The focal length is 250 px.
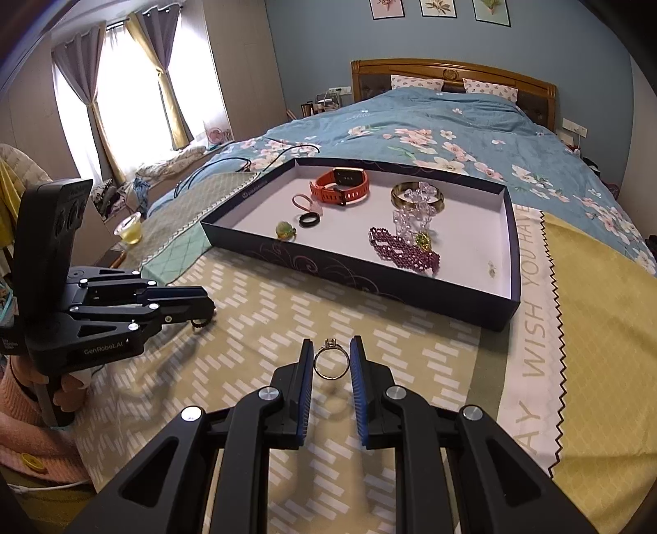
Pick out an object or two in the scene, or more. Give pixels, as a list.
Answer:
- thin gold ring (331, 362)

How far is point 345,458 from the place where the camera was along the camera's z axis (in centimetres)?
10.9

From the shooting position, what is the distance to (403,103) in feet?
4.22

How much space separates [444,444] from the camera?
0.06 meters

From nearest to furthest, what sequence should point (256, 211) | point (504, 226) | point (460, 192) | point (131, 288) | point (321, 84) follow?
point (131, 288)
point (504, 226)
point (460, 192)
point (256, 211)
point (321, 84)

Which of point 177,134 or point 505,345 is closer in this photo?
point 505,345

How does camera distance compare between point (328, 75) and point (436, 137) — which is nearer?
point (436, 137)

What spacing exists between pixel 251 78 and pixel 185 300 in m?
2.82

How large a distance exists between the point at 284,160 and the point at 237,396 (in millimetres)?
814

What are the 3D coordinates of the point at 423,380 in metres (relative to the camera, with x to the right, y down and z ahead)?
(0.055, 0.056, 0.133)

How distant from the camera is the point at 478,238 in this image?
0.21m

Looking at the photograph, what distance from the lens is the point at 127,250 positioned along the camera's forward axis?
1.007 feet

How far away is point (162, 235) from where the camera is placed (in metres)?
0.31

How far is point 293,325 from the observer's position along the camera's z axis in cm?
17.5

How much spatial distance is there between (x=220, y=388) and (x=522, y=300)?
0.23 metres

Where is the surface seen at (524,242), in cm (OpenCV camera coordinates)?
(20.1, -4.4, 20.2)

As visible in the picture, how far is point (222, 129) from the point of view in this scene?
2.03 m

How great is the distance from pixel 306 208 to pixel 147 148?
2527mm
